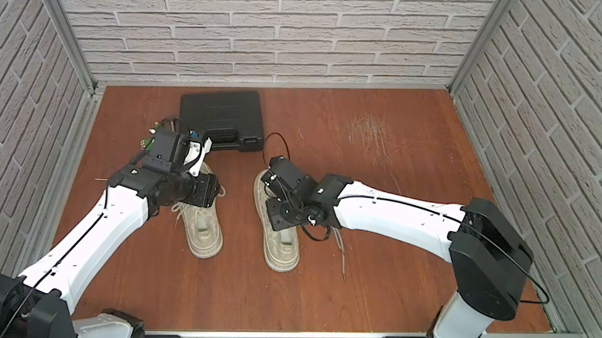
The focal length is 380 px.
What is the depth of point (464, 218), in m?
0.49
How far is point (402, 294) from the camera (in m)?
0.84
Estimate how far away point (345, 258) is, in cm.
87.7
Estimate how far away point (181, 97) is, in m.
1.13
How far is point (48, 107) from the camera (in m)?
1.03
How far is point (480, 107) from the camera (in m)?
1.14
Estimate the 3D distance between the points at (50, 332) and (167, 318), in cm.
45.9
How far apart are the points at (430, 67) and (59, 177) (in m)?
1.16
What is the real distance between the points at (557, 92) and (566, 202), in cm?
24.1
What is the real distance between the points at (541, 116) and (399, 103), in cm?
37.7
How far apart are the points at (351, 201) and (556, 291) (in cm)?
64.3
